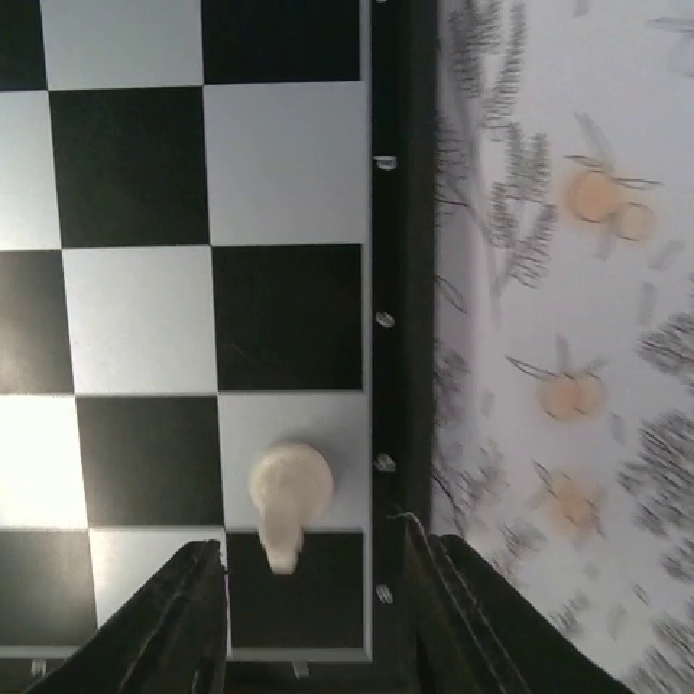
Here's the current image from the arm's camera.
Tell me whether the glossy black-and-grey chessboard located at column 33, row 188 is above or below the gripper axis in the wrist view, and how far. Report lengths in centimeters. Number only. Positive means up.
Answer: 4.7
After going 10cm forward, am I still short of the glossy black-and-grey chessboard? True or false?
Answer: False
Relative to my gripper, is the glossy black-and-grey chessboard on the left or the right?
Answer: left
